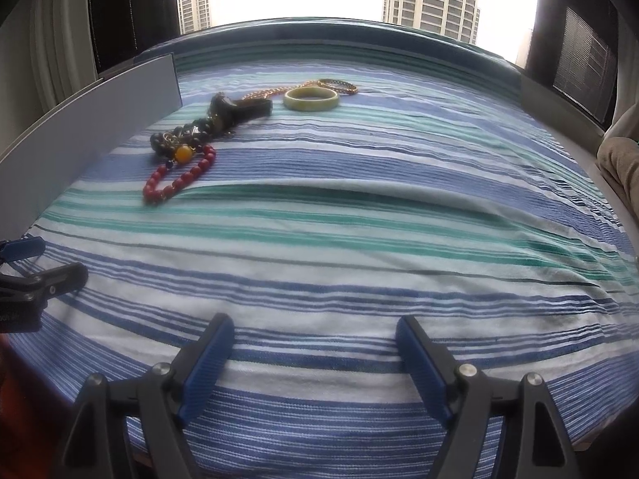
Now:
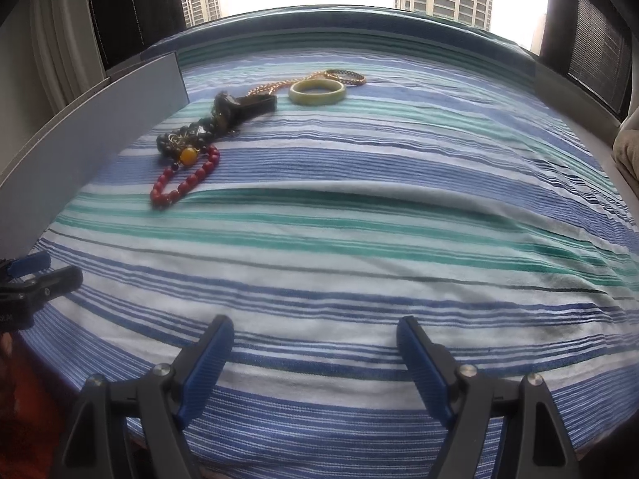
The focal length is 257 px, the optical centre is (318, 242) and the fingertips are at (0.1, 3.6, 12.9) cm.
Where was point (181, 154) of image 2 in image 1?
[176, 152]
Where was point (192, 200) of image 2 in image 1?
[187, 196]
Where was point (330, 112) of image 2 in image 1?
[325, 118]
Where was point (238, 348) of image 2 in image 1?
[240, 345]
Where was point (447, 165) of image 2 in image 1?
[441, 168]
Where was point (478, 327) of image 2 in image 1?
[483, 318]
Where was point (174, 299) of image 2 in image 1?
[168, 294]
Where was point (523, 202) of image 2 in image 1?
[514, 203]
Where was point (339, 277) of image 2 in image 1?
[343, 270]
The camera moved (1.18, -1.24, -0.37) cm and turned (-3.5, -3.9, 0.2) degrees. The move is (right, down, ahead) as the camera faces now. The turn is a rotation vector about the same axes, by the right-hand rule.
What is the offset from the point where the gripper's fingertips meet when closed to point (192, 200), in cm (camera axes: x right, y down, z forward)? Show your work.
Match in image 1: (187, 196)
Lens distortion: large, but it mostly cancels out here
With the camera's turn undone = (187, 196) rotated by (3.5, 3.9, -0.2) degrees = (207, 182)
Parallax in y = 182 - 200 = -18 px
Pixels from centre = 182 - 242 = -60 px
Depth = (focal length × move down - pixels from centre × move ahead) / parallax = (257 × (-1.24) - (-60) × (-0.37)) / (-18) = (-318.68 - 22.2) / (-18) = -340.88 / (-18) = 18.9 cm
Right of the camera ≈ -10.2 cm
Down from the camera ≈ -3.5 cm
Offset = (right, down, depth) - fingertips = (-10.2, -3.5, 18.9) - (0.1, 3.6, 12.9) = (-10.3, -7.1, 6.0) cm
Would closing now pinch that exact spot? no
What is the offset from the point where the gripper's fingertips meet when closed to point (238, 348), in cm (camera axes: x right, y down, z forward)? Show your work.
Match in image 1: (240, 345)
Lens distortion: large, but it mostly cancels out here
With the camera's turn undone = (240, 345) rotated by (3.5, 3.9, -0.2) degrees = (261, 326)
Parallax in x = 261 - 238 = 23 px
Pixels from centre = 261 - 318 = -57 px
Depth = (focal length × move right - pixels from centre × move ahead) / parallax = (257 × 1.18 - (-57) × (-0.37)) / 23 = (303.26 - 21.09) / 23 = 282.17 / 23 = 12.3 cm
Right of the camera ≈ -4.2 cm
Down from the camera ≈ 5.6 cm
Offset = (right, down, depth) - fingertips = (-4.2, 5.6, 12.3) - (0.1, 3.6, 12.9) = (-4.3, 2.0, -0.6) cm
Would closing now pinch that exact spot? maybe
